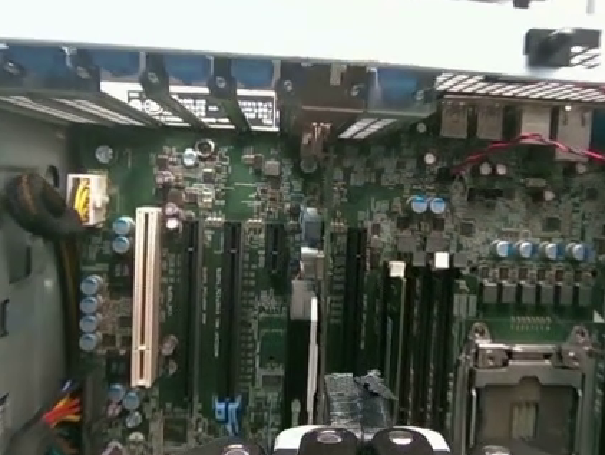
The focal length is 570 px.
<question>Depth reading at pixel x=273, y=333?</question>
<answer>approx. 11 inches</answer>
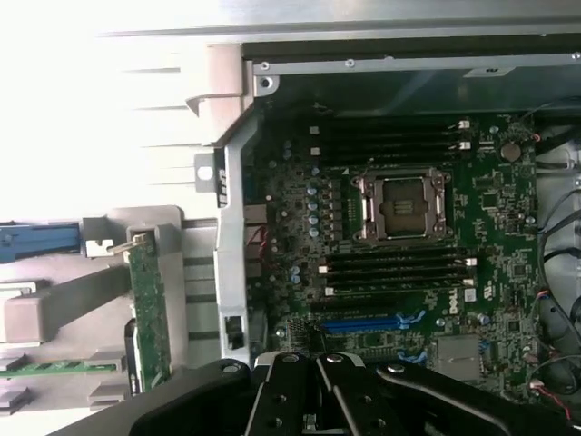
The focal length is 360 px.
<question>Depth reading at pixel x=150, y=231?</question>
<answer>approx. 13 inches</answer>
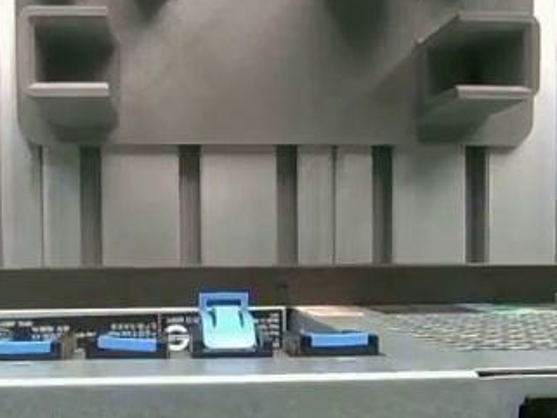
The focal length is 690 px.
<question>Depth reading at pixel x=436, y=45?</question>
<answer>approx. 11 inches</answer>
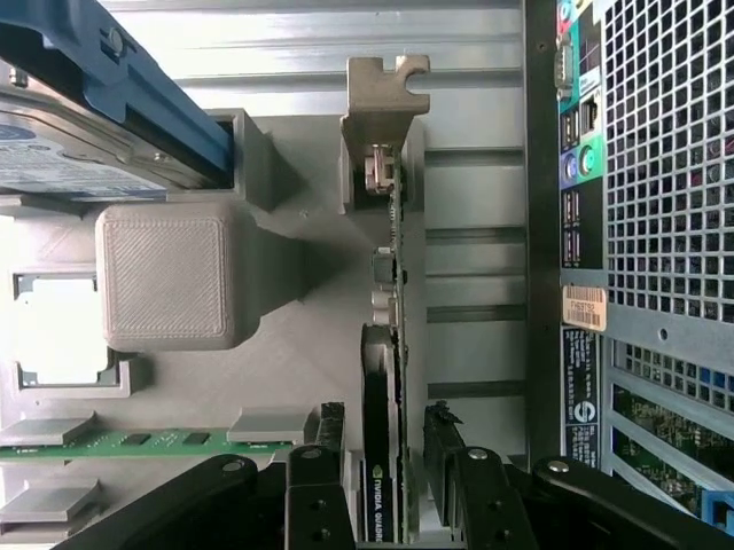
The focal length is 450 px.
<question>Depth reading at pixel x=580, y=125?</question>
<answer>approx. 7 inches</answer>
